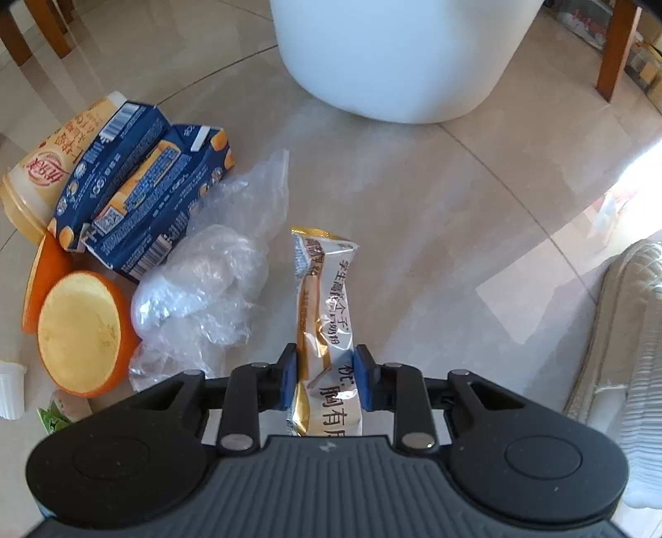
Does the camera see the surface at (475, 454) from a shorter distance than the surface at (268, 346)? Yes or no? Yes
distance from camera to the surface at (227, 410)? 0.071 m, roughly.
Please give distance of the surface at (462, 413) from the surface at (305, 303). Close to 0.083 m.
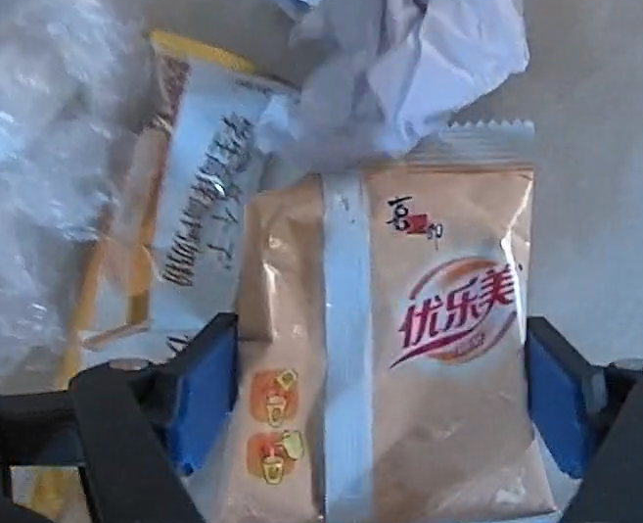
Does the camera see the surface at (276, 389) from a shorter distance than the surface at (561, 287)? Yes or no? Yes
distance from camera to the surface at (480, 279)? 0.133 m, roughly.
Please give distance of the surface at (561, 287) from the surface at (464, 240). Close to 0.084 m.
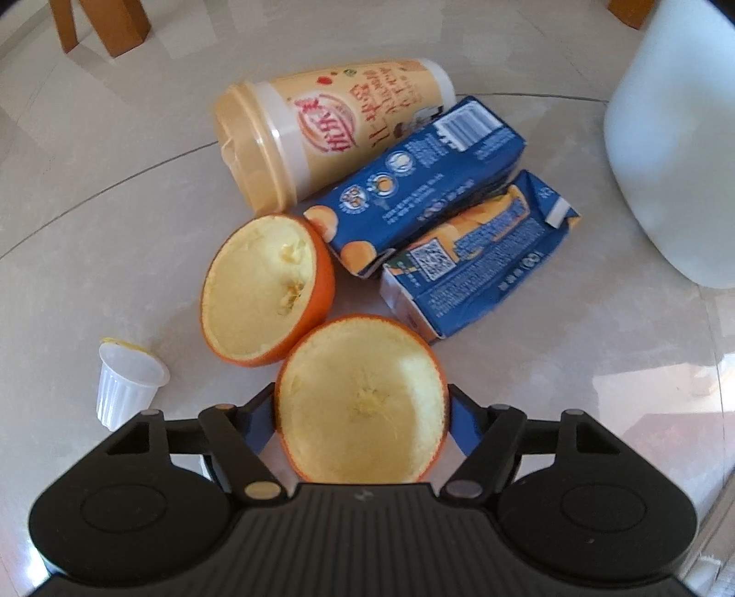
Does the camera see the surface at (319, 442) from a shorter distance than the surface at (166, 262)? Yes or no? Yes
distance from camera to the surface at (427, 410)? 0.120 m, roughly.
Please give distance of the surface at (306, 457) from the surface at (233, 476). Close to 0.060 m.
